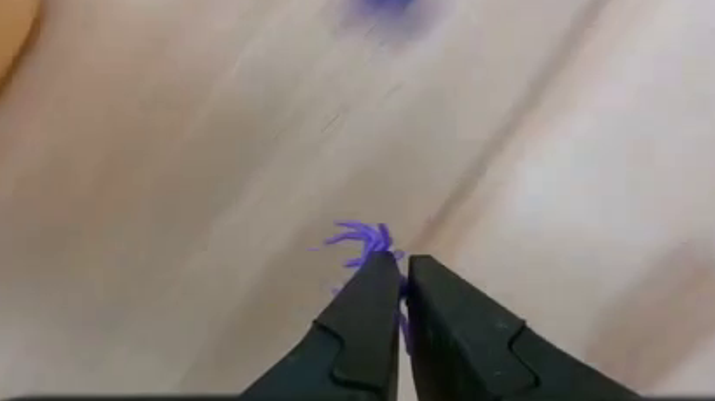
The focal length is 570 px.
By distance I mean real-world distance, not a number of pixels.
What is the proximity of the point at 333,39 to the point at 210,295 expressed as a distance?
0.087 m

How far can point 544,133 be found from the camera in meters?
0.169

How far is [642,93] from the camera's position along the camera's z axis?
0.550 feet

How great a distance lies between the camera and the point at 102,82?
0.569 ft

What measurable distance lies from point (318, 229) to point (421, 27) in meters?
0.069

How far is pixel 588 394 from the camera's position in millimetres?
59

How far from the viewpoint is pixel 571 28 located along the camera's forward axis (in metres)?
0.168

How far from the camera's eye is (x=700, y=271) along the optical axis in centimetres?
16.8

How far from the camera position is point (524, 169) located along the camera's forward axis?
0.169 meters

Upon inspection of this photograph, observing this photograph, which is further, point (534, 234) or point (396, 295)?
point (534, 234)

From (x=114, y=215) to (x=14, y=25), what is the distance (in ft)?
0.202

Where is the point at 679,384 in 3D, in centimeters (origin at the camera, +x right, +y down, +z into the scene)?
(9.5, 5.4, 16.9)

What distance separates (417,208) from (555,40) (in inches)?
2.56

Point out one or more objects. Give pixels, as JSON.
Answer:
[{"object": "purple trinket", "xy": [363, 239]}]

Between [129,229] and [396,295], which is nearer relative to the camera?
[396,295]

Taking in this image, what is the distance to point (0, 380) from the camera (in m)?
0.177

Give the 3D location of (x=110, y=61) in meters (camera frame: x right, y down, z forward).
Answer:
(-0.077, -0.043, 0.173)

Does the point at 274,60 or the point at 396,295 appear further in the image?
the point at 274,60
